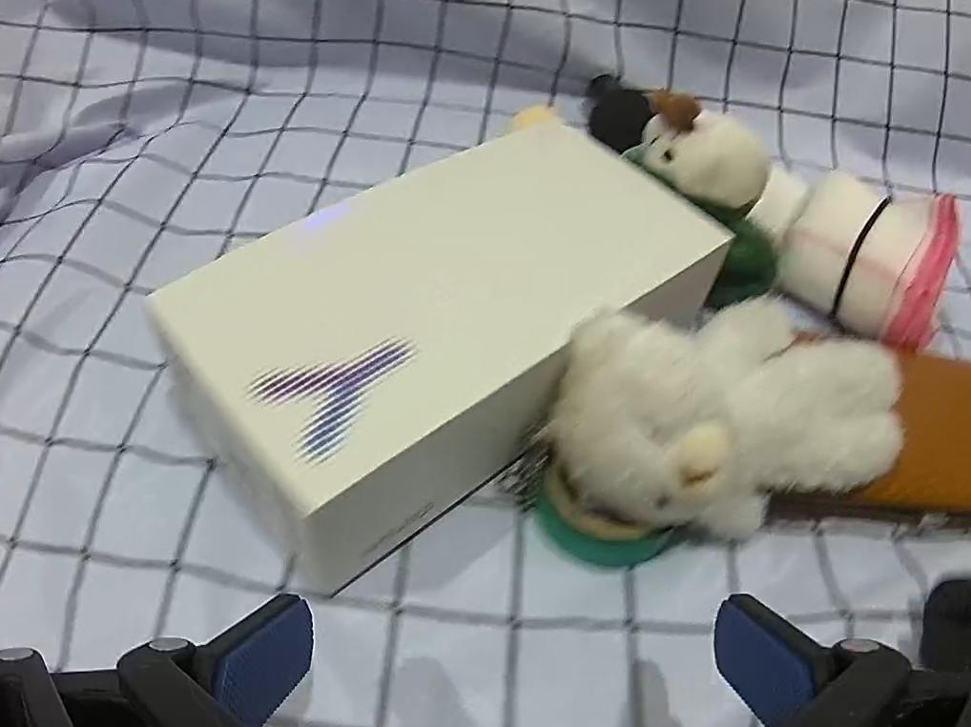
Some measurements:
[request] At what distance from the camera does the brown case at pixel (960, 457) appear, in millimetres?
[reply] ~235 mm
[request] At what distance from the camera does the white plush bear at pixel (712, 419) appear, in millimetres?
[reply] ~188 mm
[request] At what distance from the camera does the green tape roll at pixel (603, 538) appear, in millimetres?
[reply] ~209 mm
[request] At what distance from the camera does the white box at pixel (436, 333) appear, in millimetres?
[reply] ~194 mm
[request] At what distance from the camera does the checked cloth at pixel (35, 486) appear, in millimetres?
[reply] ~205 mm
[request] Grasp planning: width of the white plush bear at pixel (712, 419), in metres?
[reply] ~0.07 m
